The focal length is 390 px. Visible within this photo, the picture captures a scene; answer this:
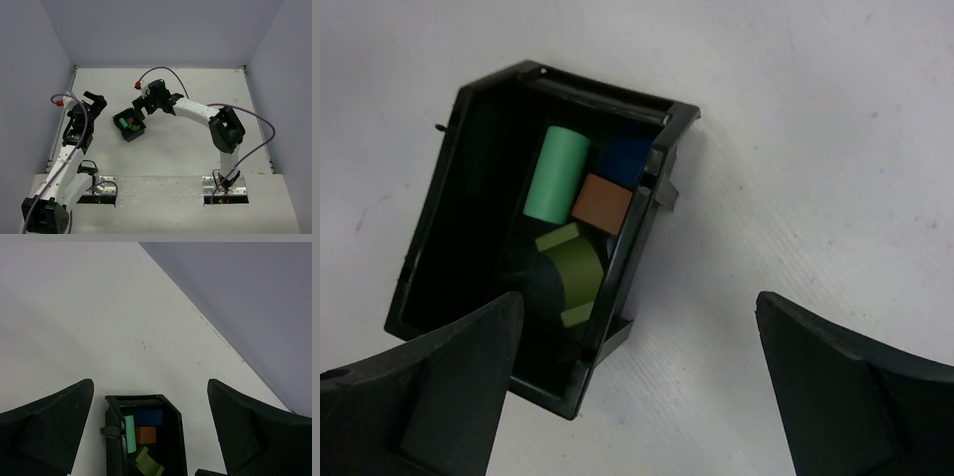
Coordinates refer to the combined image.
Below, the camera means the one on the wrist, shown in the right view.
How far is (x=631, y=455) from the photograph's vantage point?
0.258 metres

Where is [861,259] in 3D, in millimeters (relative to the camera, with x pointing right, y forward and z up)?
(131, 233, -9)

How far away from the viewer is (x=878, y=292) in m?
0.230

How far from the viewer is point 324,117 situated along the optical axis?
0.328 metres

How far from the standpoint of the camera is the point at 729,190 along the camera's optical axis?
25.2 cm

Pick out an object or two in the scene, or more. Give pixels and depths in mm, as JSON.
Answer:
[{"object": "mint-green cylinder", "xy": [558, 173], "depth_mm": 250}, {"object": "blue block", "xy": [627, 159], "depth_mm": 252}, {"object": "brown-orange block", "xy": [602, 204], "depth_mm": 244}]

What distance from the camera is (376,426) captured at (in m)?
0.066

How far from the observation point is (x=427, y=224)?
21.9cm

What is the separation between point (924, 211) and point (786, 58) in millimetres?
126

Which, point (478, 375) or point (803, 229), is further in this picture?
point (803, 229)

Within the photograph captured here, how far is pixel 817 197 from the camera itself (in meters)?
0.240

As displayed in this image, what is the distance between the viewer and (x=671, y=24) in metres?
0.266

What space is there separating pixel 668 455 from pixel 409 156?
296mm

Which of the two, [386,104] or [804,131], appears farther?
[386,104]

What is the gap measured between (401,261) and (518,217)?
10.8cm

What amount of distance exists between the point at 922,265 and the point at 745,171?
11.7 cm

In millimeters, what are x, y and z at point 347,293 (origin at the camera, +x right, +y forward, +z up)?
(-242, 313, -40)
